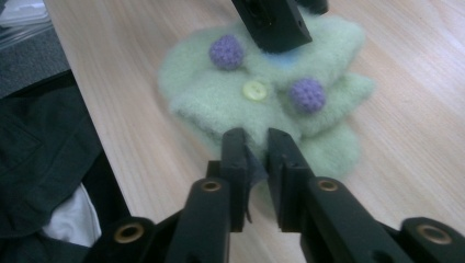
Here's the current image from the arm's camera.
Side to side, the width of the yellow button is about 1.0 centimeters.
